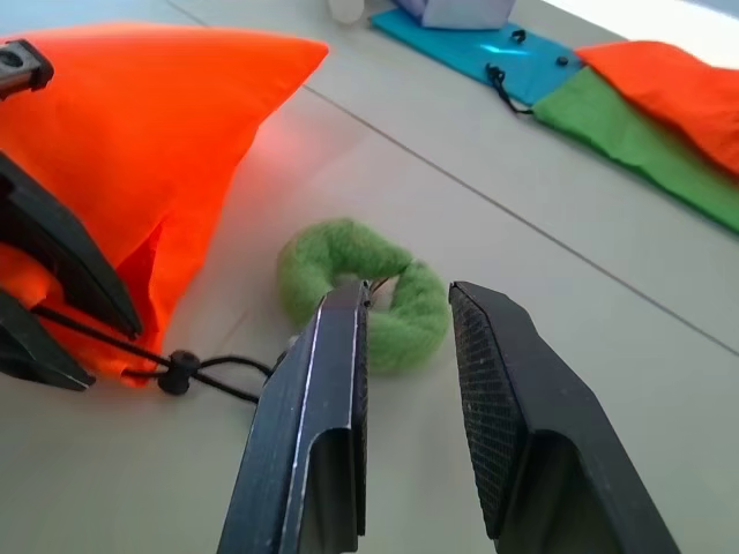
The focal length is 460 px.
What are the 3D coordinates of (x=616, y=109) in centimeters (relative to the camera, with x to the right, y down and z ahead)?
(20.2, -13.3, 36.0)

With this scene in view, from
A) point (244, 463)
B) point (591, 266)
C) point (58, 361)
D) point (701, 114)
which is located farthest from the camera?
point (701, 114)

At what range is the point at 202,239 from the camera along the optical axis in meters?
0.178

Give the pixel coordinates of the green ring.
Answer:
(370, 294)

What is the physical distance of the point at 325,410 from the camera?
2.37 inches

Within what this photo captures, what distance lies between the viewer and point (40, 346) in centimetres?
11.8

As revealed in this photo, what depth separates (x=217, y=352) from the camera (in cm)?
16.5

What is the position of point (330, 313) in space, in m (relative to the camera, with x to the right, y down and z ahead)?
(-0.005, 0.006, 0.078)

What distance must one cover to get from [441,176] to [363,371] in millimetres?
215

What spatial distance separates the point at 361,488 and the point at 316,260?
0.121 metres

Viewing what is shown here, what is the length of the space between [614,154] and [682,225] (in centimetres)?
6.8

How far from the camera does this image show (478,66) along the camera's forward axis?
36.8 centimetres

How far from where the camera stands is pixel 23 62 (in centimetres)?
13.2

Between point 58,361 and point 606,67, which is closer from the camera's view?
point 58,361

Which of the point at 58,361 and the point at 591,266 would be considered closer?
the point at 58,361

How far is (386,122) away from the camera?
0.940ft

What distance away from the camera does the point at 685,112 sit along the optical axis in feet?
1.131

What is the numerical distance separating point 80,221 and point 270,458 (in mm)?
129
